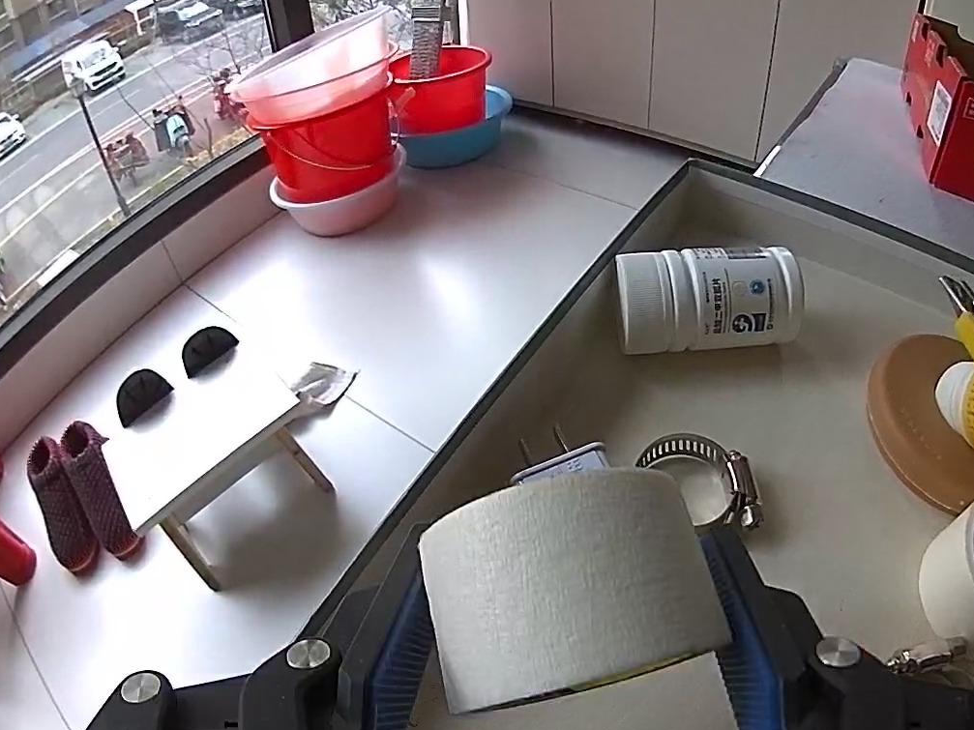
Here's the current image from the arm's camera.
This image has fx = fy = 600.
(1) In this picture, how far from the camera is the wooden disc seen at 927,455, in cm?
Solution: 17.8 cm
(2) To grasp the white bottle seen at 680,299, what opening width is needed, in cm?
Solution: 3.6 cm
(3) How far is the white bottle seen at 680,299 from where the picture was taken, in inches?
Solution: 8.1 in
